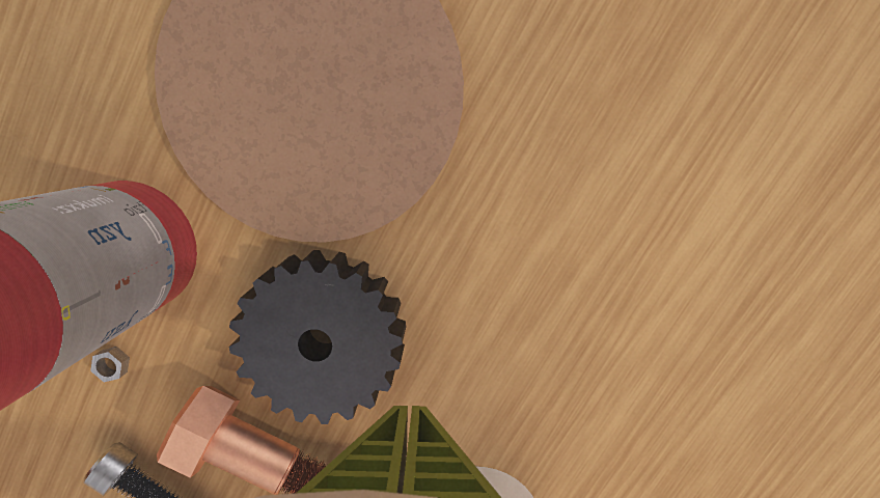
Q: Tell me the up/down offset of the bolt at (232, 445) relative to the end effector's line of sight in the wrist image.
A: down 2 cm
Q: The bottle at (83, 274): left or right of the hand?
A: left
Q: Is the pointing axis of your fingers within 5 cm of the gear? True or false?
A: true
Q: Left/right offset of the bolt at (232, 445) with respect to the end effector?
A: left 6 cm
Q: For the fingertips to meet the coaster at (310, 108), what sideways, vertical and forward/back shift is required?
A: left 3 cm / up 8 cm / forward 4 cm
